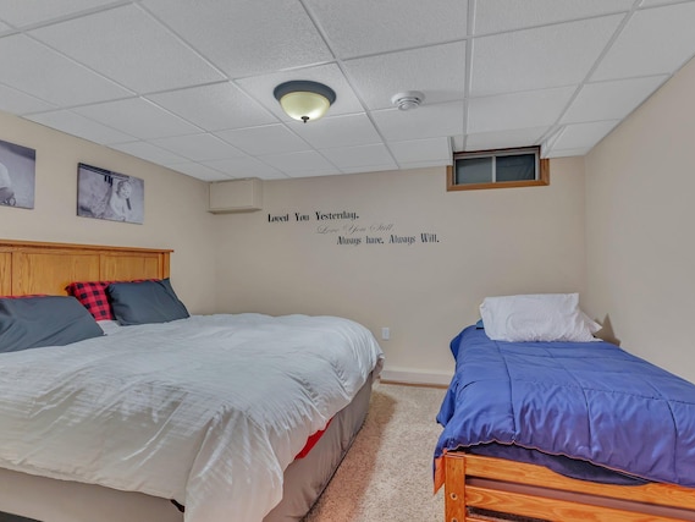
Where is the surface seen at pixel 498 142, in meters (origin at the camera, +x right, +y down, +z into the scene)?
(1.37, -1.07, 3.17)

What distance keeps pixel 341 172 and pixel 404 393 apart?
2.42 meters

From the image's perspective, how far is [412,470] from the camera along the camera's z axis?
6.97ft

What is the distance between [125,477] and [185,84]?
200 centimetres

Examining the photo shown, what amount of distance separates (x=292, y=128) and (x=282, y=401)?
6.76ft

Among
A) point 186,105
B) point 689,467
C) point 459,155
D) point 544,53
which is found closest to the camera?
point 689,467

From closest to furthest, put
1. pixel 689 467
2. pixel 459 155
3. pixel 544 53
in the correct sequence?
pixel 689 467 → pixel 544 53 → pixel 459 155

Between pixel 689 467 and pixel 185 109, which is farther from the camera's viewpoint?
pixel 185 109

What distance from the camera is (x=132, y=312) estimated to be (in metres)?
2.82

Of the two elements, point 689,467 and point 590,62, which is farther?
point 590,62

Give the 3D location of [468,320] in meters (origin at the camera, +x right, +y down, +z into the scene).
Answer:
(1.25, 0.62, 3.61)

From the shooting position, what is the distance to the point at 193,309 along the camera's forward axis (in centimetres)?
411

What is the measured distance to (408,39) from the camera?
5.45 feet

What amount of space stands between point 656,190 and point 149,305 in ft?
12.4

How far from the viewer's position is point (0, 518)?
1.58 meters

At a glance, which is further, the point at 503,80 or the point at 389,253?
the point at 389,253

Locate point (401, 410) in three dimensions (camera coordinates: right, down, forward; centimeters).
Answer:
(46, 129, 302)

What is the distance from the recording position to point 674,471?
135cm

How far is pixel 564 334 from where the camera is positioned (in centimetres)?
266

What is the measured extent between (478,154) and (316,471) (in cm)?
311

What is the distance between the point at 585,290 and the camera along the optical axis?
10.9ft

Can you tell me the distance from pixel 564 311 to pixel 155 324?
3303mm

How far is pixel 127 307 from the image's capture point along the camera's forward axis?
2.82m
